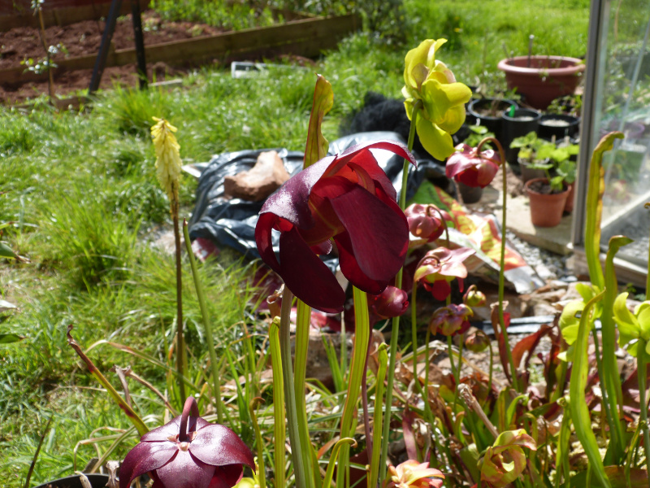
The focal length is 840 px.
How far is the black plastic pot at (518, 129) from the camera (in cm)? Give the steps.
Edge pixels: (522, 107), (513, 164)
Physical size ≈ 21.6 cm
Size in the image = √((522 − 513)² + (164 − 107)²) = 58 px
Depth = focal length × physical size ÷ size in the image = 840 × 21.6 ÷ 58 = 312.8 cm
